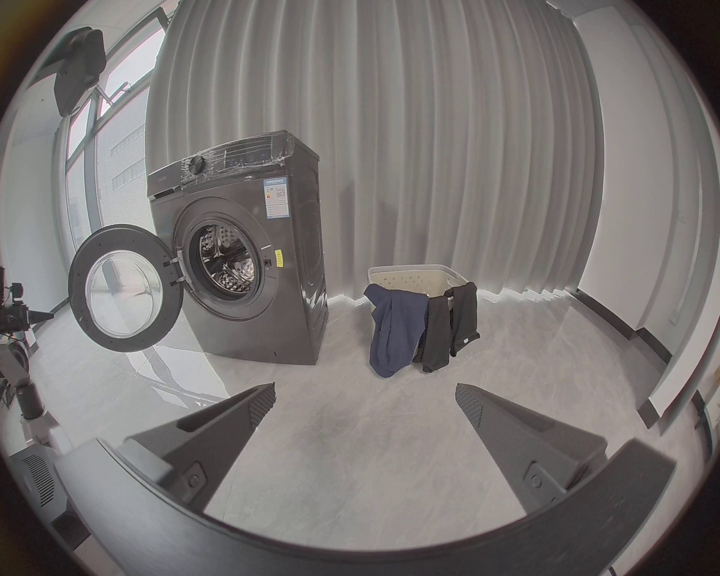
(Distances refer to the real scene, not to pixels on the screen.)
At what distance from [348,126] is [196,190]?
77.1 cm

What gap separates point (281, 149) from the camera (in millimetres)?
422

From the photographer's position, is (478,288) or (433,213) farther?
(478,288)

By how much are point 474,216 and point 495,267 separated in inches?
17.00

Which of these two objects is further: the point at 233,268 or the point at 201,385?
the point at 233,268

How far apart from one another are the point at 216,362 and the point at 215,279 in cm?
40.4

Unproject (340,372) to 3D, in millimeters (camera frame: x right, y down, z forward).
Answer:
(-83, 349, 770)

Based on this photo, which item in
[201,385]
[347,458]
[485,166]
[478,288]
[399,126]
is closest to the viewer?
[347,458]

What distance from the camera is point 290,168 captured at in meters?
0.469

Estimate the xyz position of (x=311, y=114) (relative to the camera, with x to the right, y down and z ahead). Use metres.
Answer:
(-0.245, -0.859, 0.759)

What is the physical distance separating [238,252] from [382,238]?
0.794 meters

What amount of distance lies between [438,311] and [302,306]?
1.525ft

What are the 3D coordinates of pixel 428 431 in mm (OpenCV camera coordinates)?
(220, 468, 529)

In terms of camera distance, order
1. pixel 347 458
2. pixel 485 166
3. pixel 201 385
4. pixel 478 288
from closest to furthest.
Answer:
pixel 347 458, pixel 201 385, pixel 485 166, pixel 478 288

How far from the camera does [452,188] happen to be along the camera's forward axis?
993 mm

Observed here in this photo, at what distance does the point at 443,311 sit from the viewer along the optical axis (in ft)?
2.136

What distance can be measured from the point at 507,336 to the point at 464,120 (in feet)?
3.964

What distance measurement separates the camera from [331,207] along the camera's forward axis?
1.047 metres

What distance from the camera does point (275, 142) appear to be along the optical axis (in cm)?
41.5

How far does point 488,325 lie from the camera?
3.307 ft

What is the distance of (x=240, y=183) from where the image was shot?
460mm

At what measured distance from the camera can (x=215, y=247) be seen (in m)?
0.849

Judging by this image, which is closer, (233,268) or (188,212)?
(188,212)
